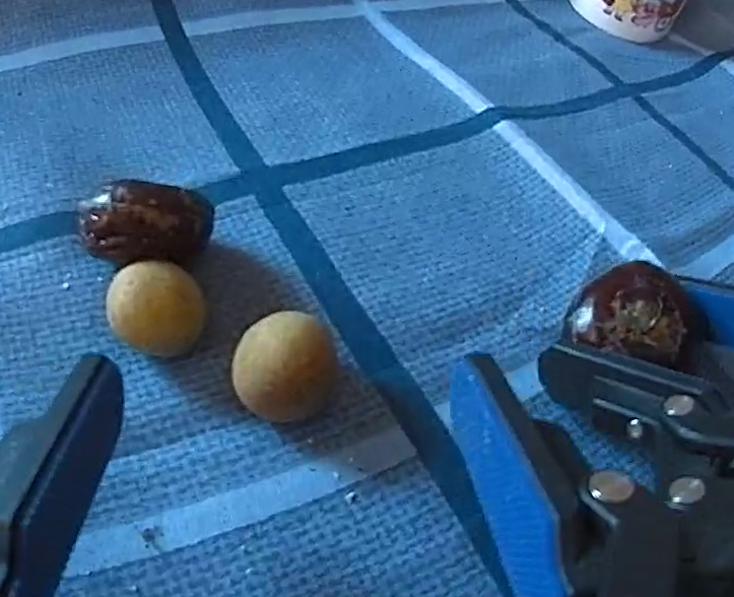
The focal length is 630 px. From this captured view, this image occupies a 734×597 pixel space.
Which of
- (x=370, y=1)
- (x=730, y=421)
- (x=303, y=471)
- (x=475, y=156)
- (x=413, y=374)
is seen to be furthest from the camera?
(x=370, y=1)

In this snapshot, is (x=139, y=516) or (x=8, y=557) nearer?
(x=8, y=557)

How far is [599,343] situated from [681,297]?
0.097ft

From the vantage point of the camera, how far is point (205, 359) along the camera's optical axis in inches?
6.40

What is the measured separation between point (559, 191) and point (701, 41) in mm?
230

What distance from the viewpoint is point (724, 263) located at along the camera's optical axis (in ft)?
0.727

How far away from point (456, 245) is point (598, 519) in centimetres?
13.2

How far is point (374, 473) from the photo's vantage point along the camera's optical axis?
0.492 ft

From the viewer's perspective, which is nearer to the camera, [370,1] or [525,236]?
[525,236]

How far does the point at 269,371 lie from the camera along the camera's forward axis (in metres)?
0.143

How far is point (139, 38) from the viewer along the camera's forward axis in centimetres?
24.5

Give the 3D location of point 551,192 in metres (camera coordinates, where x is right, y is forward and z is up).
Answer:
(0.071, 0.226, 0.038)

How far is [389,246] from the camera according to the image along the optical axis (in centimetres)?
19.9

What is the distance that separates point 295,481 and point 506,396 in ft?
0.198

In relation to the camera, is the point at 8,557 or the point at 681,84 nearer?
the point at 8,557

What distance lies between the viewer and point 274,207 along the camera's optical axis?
20.2 cm

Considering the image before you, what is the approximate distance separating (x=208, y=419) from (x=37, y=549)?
8.1 centimetres

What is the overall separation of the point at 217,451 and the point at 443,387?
0.204ft

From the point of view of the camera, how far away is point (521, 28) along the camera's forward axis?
0.321 metres

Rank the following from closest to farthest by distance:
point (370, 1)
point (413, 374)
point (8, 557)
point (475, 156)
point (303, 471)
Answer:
point (8, 557), point (303, 471), point (413, 374), point (475, 156), point (370, 1)

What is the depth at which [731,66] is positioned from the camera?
32.5 cm

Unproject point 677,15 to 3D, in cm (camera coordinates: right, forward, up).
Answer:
(20.8, 33.6, 17.1)

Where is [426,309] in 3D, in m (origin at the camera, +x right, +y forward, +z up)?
(0.018, 0.185, -0.003)
